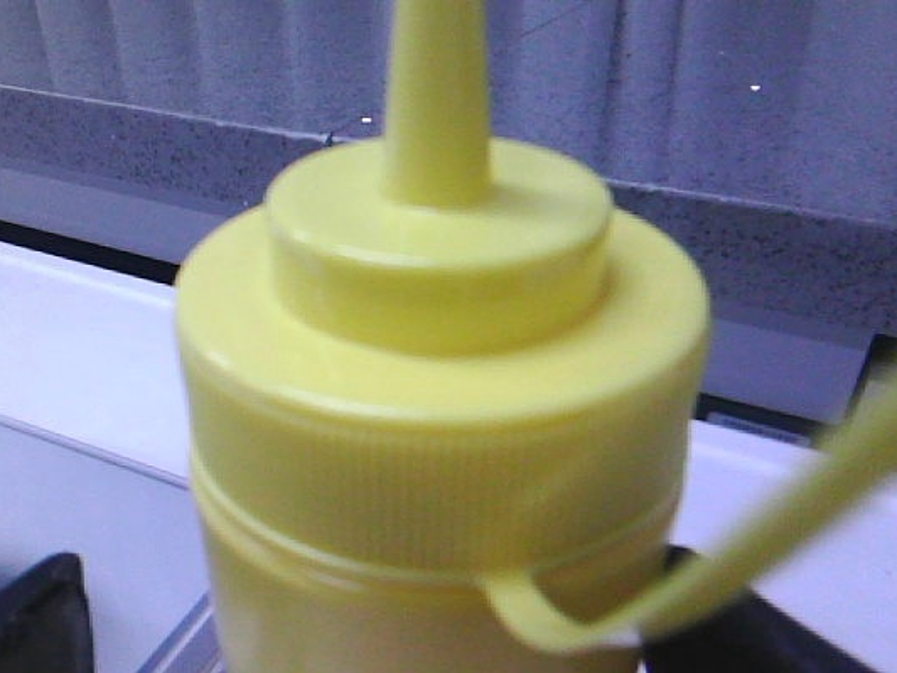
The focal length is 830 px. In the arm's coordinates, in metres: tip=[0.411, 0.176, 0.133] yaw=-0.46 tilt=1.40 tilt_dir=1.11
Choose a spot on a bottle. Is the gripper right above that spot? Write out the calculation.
Bottle: pixel (445, 353)
Where the gripper would land: (388, 613)
Offset right in the picture ~ 0.006 m
Offset up in the picture ~ -0.015 m (measured parallel to the ground, though from here the point appears above the landing spot)
Picture right, in the arm's axes = (cos(yaw), sin(yaw)) = (cos(-0.46), sin(-0.46)) = (0.896, -0.444)
Picture up, in the arm's axes = (-sin(yaw), cos(yaw)) = (0.444, 0.896)
Move = offset right * picture right + offset up * picture up = 0.006 * (0.896, -0.444) + (-0.015) * (0.444, 0.896) = (-0.001, -0.016) m
New position = tip + move = (0.411, 0.176) + (-0.001, -0.016) = (0.410, 0.160) m
Length of the move = sqrt((-0.001)**2 + (-0.016)**2) = 0.016 m
Lined up (within 0.02 m)? 0.016 < 0.02, so yes
